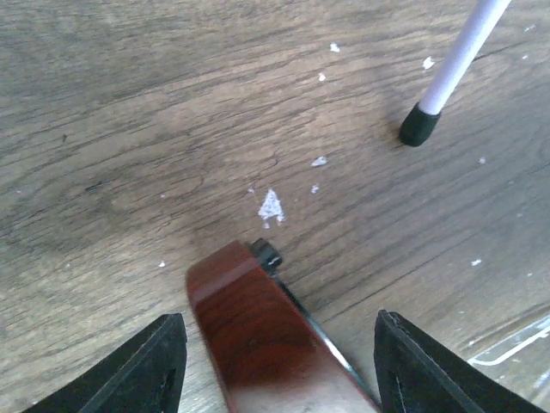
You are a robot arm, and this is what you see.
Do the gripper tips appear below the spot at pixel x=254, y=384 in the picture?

no

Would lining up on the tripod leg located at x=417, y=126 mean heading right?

yes

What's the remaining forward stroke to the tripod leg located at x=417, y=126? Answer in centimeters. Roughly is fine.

14

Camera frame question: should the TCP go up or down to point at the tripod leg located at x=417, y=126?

up

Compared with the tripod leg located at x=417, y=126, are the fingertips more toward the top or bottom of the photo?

bottom

